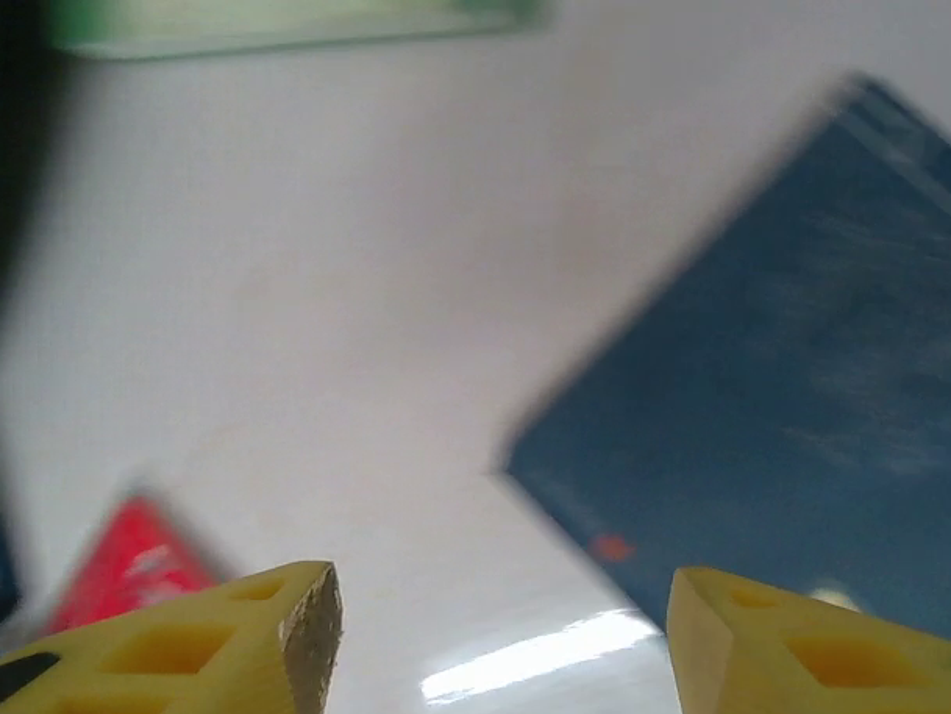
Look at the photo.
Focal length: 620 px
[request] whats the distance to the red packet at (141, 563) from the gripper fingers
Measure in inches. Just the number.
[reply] 7.0
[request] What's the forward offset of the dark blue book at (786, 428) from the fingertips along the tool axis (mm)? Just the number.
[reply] 59
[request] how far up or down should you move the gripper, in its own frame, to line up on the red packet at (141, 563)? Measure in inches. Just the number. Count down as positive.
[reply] +3.3
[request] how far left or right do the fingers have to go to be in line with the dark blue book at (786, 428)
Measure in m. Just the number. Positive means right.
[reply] +0.069
